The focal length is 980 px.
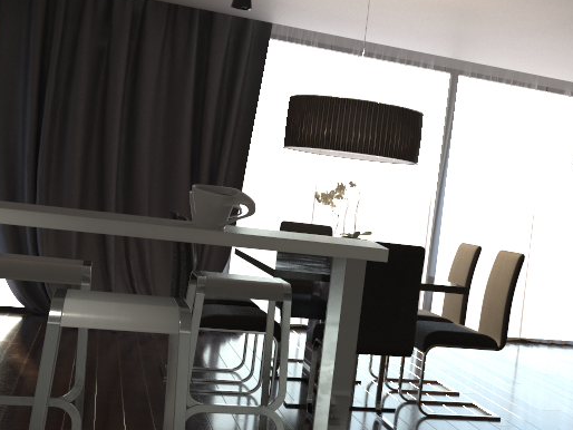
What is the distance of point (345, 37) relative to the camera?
8635mm

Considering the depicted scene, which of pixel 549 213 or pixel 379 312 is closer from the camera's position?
pixel 379 312

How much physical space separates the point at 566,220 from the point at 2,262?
6.79m

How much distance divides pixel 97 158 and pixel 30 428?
556 centimetres

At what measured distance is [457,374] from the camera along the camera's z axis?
698cm

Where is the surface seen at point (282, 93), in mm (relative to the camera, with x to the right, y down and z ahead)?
(-22, -1045, 8561)

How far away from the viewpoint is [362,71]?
28.5 feet

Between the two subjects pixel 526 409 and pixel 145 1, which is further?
pixel 145 1

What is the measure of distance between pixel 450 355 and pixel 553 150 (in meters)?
2.56

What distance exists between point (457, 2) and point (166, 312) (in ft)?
13.6

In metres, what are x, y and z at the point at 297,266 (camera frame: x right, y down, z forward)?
(0.06, 0.28, 5.39)

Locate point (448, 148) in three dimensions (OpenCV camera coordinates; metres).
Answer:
(1.49, -0.62, 8.99)

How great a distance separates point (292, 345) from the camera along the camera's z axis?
7.66m

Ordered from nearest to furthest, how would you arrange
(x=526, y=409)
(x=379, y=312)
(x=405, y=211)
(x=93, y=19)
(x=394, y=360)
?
(x=379, y=312) < (x=526, y=409) < (x=394, y=360) < (x=93, y=19) < (x=405, y=211)

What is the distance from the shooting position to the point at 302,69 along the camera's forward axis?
8.53 metres

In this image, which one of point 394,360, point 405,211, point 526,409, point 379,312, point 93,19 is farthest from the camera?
point 405,211

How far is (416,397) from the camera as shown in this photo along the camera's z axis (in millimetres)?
5986

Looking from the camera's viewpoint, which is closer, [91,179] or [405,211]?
[91,179]

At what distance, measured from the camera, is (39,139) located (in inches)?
314

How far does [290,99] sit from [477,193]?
3.75 metres

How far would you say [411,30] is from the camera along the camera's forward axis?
7.41 m

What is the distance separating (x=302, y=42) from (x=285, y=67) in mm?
258

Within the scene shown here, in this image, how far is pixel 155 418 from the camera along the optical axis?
489 cm
